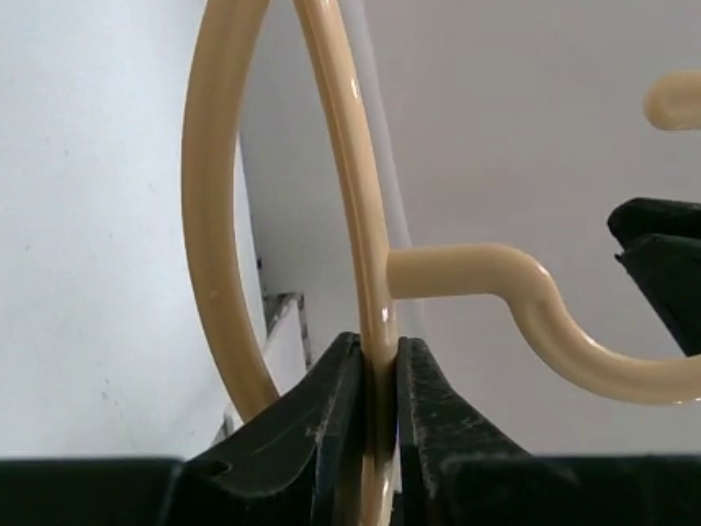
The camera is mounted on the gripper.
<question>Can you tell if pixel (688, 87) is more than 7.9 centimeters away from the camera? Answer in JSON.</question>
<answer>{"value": true}</answer>
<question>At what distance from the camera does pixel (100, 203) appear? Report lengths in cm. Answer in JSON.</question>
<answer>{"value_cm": 26.1}</answer>
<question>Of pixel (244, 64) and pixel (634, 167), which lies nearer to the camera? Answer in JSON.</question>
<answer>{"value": "pixel (244, 64)"}</answer>
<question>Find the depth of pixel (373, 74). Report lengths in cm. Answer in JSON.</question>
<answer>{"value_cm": 52.2}</answer>
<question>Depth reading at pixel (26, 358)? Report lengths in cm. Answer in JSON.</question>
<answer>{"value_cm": 21.3}</answer>
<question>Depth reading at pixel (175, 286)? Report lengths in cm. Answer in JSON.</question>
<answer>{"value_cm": 32.6}</answer>
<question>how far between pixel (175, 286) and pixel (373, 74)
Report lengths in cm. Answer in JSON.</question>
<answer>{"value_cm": 27.6}</answer>
